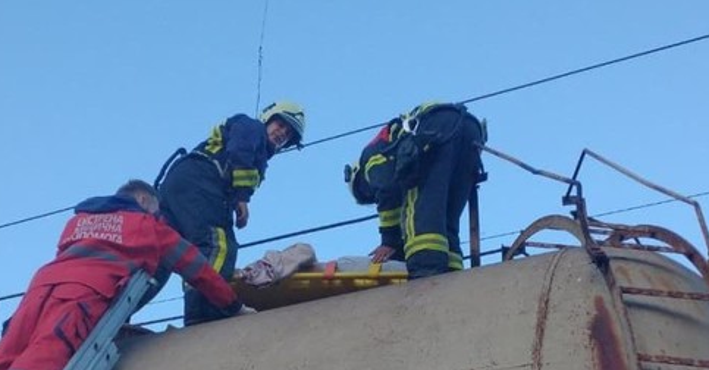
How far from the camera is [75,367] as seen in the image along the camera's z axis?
517 cm

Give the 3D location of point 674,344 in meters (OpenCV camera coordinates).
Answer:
(1.25, 0.62, 4.46)

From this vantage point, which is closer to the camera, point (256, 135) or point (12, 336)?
point (12, 336)

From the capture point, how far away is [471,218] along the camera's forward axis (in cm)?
669

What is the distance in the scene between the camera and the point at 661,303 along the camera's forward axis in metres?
4.65

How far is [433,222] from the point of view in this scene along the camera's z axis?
628cm

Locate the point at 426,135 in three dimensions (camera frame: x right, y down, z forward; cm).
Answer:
(41, -28, 654)

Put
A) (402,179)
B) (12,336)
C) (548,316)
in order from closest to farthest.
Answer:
(548,316), (12,336), (402,179)

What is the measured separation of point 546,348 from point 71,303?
2.38 meters

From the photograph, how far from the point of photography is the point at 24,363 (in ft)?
16.5

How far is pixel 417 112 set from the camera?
22.1 ft

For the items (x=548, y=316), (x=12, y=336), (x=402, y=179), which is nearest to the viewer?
(x=548, y=316)

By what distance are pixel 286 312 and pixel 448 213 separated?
163 cm

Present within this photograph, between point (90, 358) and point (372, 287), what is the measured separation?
1548mm

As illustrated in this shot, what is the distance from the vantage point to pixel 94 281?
217 inches

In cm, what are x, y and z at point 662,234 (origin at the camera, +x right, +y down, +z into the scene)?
(135, 22, 505)

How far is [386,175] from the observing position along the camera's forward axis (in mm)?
6827

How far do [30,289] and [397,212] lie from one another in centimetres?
240

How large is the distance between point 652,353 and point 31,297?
9.53ft

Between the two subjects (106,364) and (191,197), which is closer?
(106,364)

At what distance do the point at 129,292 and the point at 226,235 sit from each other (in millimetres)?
1251

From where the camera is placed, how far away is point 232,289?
6141 mm

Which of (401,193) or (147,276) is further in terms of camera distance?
(401,193)
